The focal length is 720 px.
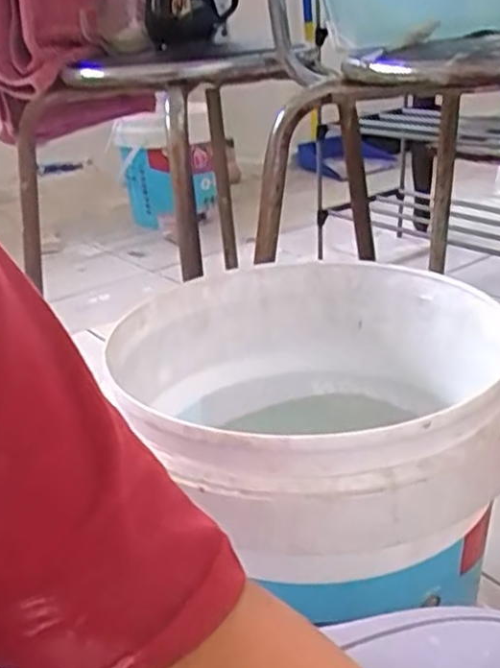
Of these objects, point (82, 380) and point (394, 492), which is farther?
point (394, 492)

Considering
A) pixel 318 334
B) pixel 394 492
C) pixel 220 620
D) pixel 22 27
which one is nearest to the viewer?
pixel 220 620

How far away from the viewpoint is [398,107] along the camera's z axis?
55.91 inches

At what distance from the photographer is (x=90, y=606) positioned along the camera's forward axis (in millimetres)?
263

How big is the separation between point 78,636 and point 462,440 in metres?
0.25

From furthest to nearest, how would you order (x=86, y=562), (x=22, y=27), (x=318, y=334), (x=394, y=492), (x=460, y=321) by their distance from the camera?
(x=22, y=27) → (x=318, y=334) → (x=460, y=321) → (x=394, y=492) → (x=86, y=562)

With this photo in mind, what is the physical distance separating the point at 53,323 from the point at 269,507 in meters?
0.18

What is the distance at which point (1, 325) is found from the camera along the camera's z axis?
0.835ft

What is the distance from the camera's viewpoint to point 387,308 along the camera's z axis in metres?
0.64

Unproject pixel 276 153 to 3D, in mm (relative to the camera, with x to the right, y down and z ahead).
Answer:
(31, -206, 834)

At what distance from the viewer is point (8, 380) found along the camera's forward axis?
0.824 feet

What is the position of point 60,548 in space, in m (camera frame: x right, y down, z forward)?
(-0.067, 0.076, 0.255)

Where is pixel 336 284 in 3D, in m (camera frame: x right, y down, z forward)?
(0.078, -0.044, 0.648)

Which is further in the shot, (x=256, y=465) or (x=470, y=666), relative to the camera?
(x=256, y=465)

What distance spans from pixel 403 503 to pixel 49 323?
0.736 ft

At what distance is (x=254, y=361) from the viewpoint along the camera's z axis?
65.9 centimetres

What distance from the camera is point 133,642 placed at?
27.0cm

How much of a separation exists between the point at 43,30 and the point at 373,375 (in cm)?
65.6

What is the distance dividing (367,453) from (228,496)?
3.22 inches

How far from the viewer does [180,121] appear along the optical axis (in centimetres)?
80.7

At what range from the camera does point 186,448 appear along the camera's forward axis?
41.2 cm

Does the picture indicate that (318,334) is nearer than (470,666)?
No

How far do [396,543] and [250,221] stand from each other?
2332 millimetres
